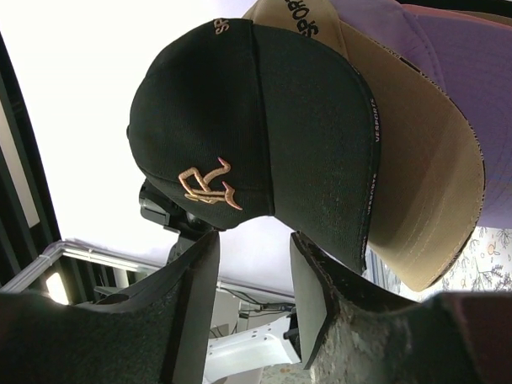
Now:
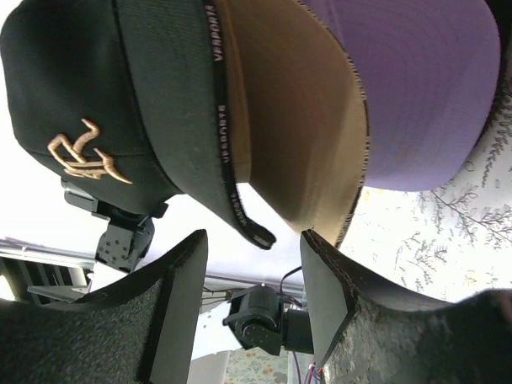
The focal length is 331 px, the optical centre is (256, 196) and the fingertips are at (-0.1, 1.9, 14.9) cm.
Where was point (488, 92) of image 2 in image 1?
out of view
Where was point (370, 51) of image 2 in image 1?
[473, 108]
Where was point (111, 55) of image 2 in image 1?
[252, 110]
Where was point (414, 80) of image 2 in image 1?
out of view
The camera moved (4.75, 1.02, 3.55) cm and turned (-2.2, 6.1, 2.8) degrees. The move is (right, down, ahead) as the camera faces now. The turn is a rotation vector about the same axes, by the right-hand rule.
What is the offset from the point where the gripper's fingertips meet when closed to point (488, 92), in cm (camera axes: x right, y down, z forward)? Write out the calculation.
In image 1: out of view, so can't triangulate
Estimated depth ≈ 17.9 cm
Right of the camera ≈ 12.8 cm
Down from the camera ≈ -5.7 cm
From the fingertips = (right, down, depth) - fingertips = (12.8, -5.7, 17.9) - (-0.1, 1.9, 14.9) = (12.9, -7.6, 3.0) cm
If I closed now, would that point be between the fingertips? no
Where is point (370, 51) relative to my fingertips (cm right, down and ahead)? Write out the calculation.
In image 1: (473, 108)
Lens distortion: small
Corrected for the turn = (473, 108) rotated by (2.2, -6.1, -2.8) degrees = (423, 91)
Parallax in x = 423 - 370 = 53 px
Pixels from centre = 423 - 256 = 167 px
Depth = (focal length · move right - pixels from centre · move ahead) / parallax = (331 · 4.75 - 167 · 3.55) / 53 = (1572.25 - 592.85) / 53 = 979.4 / 53 = 18.5 cm
Right of the camera ≈ 6.4 cm
Down from the camera ≈ -8.2 cm
From the fingertips = (right, down, depth) - fingertips = (6.4, -8.2, 18.5) - (-0.1, 1.9, 14.9) = (6.5, -10.1, 3.6) cm
If I closed now, would that point be between the fingertips? no
